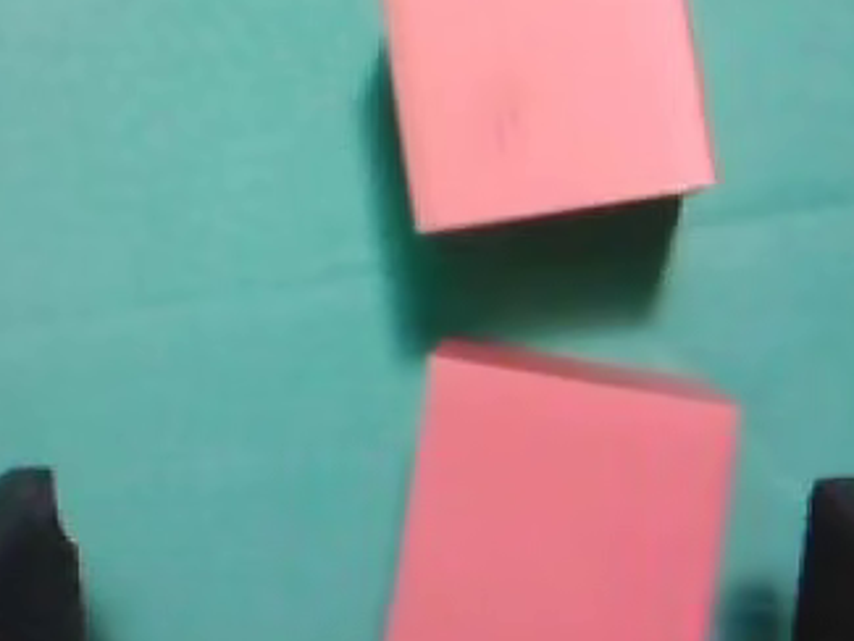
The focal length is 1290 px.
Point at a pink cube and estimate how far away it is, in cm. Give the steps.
Location: (561, 547)
Endpoints: (412, 505), (718, 554)
Span in pixels = √((718 − 412)² + (554 − 505)²) = 310 px
Actual span ≈ 3.0 cm
Distance from the camera = focal length × actual span ÷ span in pixels = 1290 × 3.0 ÷ 310 = 12.5 cm
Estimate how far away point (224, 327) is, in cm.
15.6
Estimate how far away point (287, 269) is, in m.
0.156
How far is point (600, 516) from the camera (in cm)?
12.4
